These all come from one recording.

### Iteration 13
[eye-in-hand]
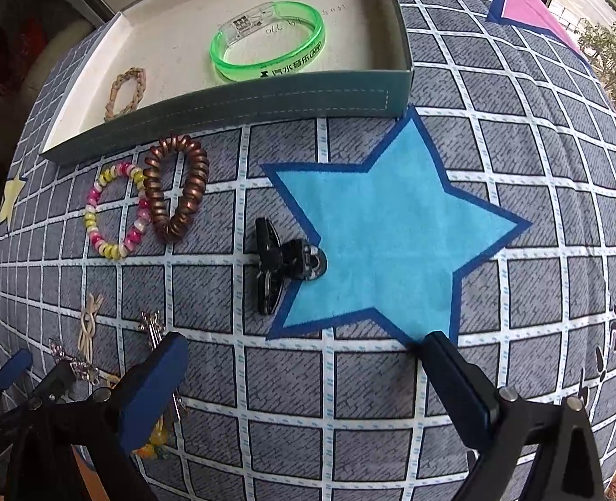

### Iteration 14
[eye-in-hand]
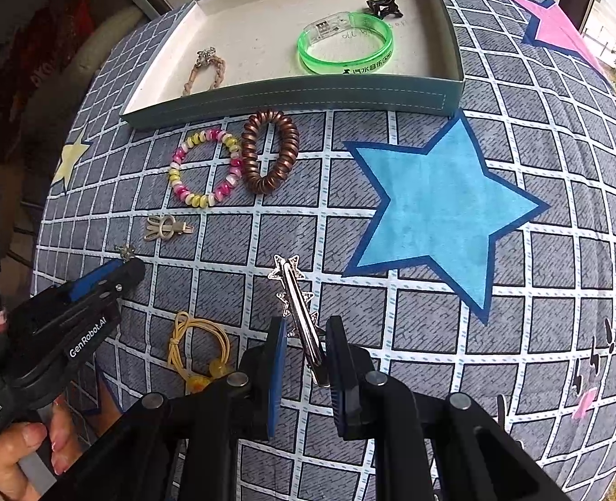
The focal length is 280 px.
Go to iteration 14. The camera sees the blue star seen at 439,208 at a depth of 14.9 cm.
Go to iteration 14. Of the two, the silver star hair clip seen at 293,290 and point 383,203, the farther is point 383,203.
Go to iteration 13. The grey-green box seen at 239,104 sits 12.7 cm from the camera.
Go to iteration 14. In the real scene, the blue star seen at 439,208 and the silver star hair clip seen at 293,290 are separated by 9.6 cm, point to point.
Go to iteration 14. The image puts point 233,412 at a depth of 6.3 cm.
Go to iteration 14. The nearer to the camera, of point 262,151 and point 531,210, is point 531,210.
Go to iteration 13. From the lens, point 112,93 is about 17.2 cm away.
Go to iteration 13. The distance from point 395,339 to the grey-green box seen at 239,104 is 13.7 cm.
